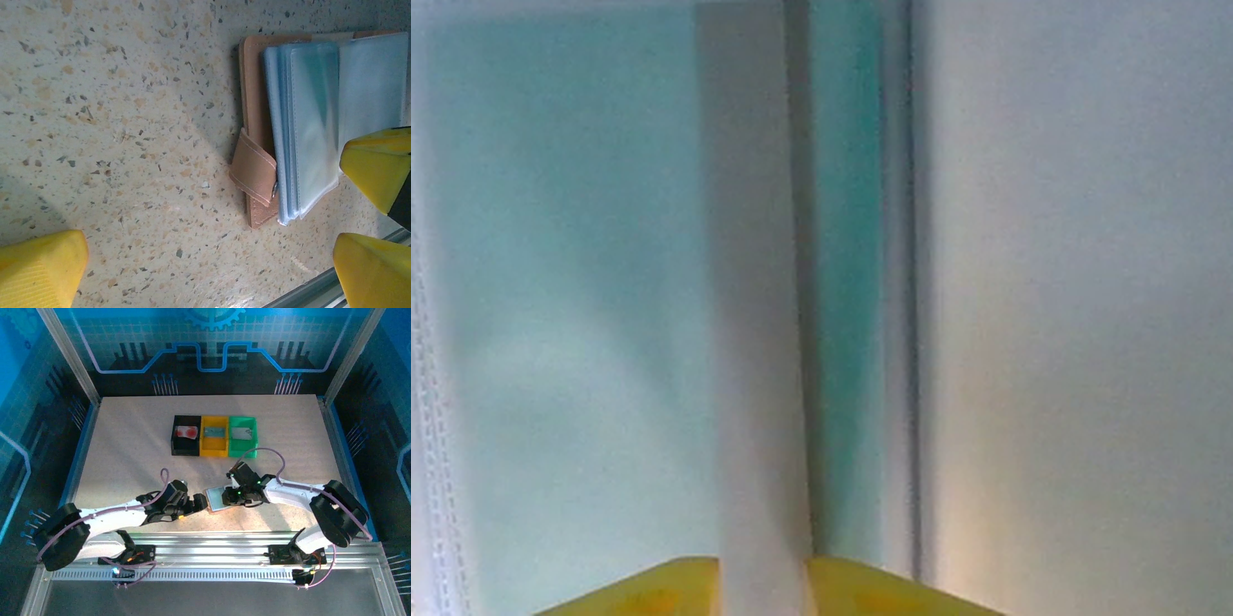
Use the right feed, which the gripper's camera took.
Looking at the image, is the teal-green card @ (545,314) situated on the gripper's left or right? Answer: left
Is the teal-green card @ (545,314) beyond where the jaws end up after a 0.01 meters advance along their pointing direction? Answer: yes
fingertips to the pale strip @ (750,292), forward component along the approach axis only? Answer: 0.5 inches
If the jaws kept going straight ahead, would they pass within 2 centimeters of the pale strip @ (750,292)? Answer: no
